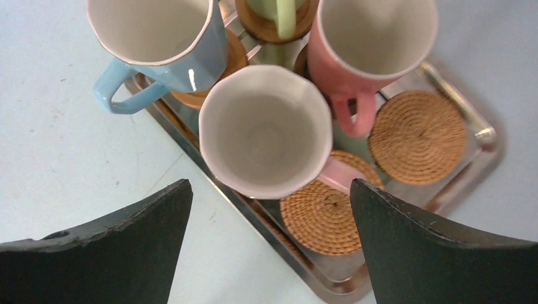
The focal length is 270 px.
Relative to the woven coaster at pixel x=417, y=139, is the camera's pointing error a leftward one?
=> yes
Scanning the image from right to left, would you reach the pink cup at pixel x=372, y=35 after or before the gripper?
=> before
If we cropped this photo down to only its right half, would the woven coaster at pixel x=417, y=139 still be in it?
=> yes
